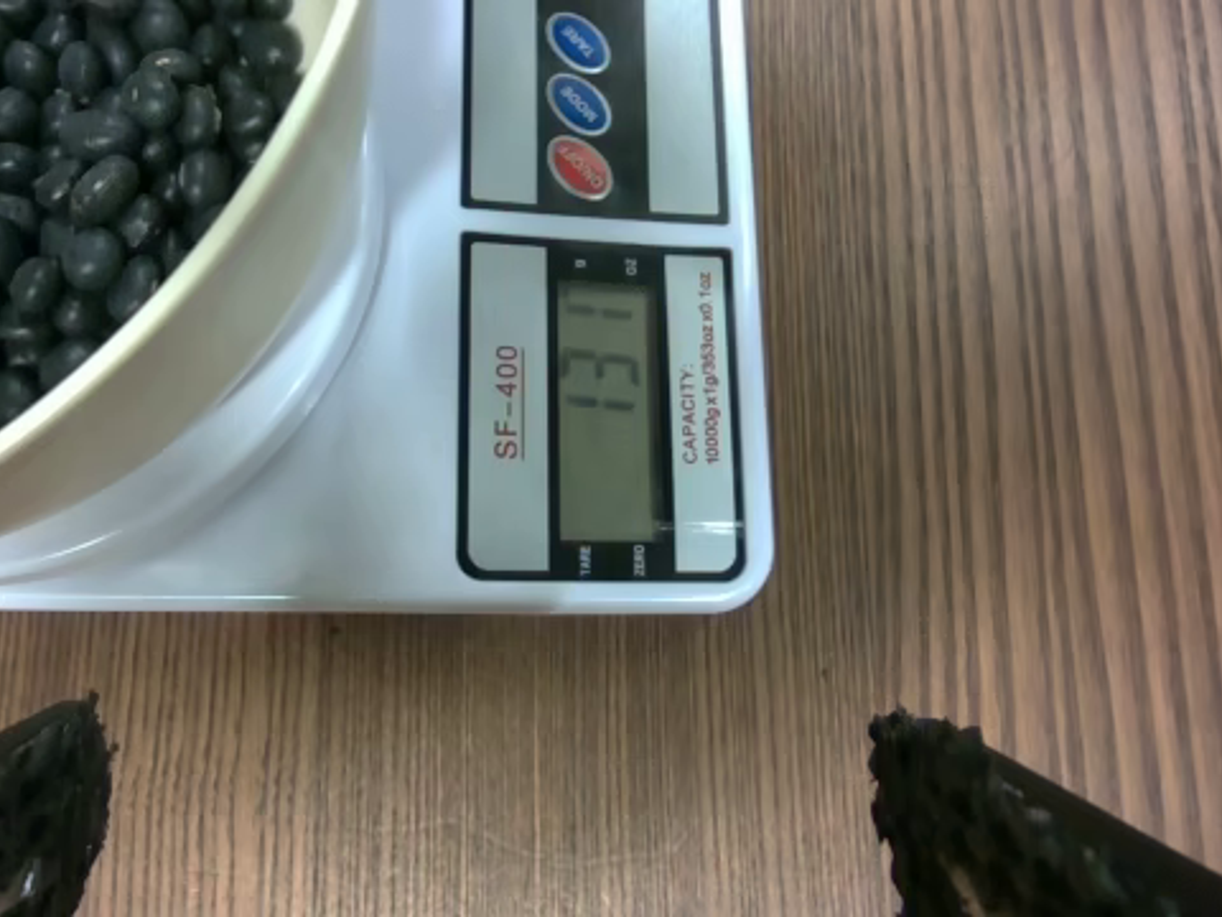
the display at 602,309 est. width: 0.019 m
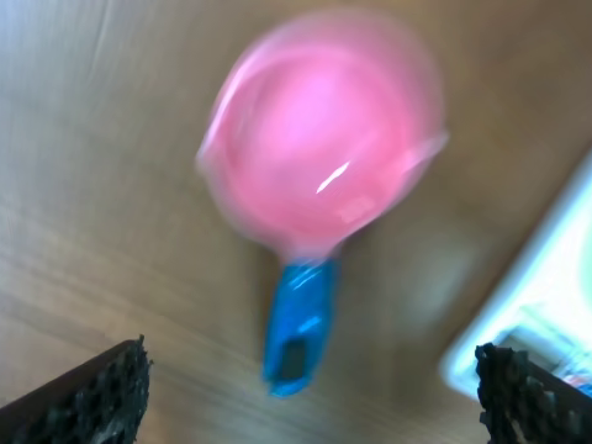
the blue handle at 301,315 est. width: 0.027 m
